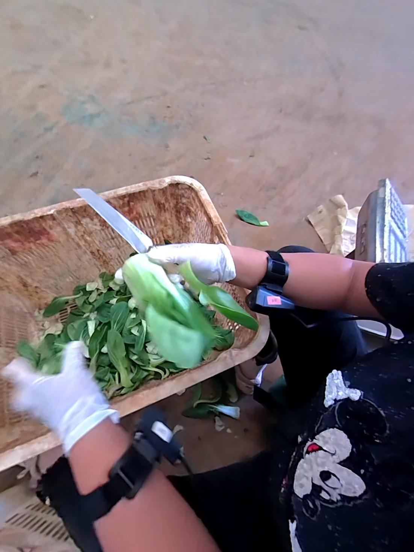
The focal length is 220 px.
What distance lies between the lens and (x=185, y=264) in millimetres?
289

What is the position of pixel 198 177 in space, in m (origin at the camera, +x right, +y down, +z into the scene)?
(-0.042, -0.466, 1.053)

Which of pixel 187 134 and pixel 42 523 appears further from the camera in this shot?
pixel 187 134

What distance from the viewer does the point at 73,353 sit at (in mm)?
304

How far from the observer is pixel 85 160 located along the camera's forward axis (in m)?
1.051

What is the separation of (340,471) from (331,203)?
94.3 cm

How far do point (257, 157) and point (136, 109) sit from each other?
71.6 cm

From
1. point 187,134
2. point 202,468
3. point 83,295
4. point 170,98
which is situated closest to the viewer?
point 202,468

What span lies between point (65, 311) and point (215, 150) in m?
0.985

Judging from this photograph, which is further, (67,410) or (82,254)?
(82,254)

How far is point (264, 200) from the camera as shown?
3.364 feet

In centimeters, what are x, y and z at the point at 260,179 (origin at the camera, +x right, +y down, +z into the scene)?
(25.8, -46.5, 107.4)

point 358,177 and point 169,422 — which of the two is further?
point 358,177

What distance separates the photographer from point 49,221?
527 millimetres

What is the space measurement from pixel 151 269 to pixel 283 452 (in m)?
0.349

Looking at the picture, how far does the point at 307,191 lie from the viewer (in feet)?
3.529

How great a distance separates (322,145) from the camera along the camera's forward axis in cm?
118.1

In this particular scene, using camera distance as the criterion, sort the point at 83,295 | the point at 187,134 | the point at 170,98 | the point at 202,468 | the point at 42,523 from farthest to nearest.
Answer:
the point at 170,98
the point at 187,134
the point at 83,295
the point at 202,468
the point at 42,523

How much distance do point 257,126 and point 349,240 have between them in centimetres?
77.2

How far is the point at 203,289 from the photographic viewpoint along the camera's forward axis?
0.305 meters

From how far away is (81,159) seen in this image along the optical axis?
3.470 feet

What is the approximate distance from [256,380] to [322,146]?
1216 millimetres

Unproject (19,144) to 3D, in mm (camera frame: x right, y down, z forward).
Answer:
(-866, -608, 1027)
